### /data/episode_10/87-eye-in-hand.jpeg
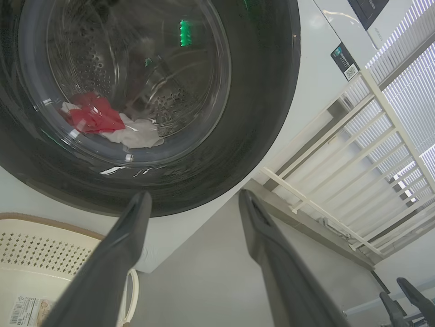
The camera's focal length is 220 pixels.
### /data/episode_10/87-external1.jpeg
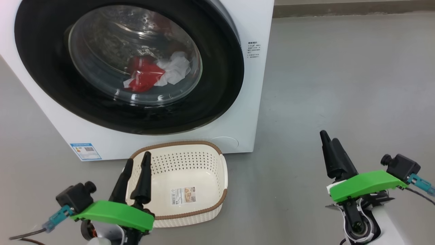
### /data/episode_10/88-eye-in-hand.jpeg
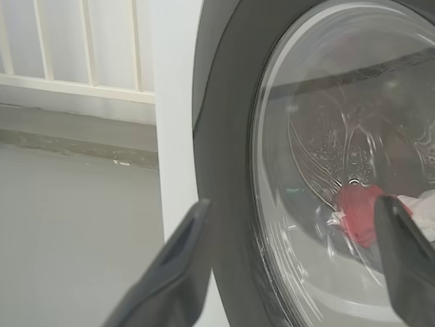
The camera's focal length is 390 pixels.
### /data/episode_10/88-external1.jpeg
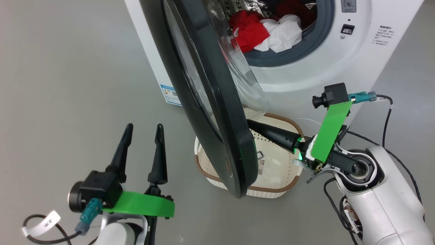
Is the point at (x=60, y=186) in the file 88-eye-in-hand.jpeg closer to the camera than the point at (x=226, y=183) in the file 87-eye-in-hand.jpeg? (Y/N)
N.
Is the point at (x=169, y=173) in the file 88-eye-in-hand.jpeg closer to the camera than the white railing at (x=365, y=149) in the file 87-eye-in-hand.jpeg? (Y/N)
Y.
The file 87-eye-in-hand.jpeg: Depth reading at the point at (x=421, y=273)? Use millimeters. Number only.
2370
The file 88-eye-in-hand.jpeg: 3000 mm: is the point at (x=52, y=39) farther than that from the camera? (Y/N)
N.
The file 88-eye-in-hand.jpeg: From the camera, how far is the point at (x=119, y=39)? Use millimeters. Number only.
1567
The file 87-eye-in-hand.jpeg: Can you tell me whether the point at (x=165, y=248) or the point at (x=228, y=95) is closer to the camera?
point at (x=228, y=95)
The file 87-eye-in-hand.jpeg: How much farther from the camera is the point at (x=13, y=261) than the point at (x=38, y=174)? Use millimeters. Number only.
72
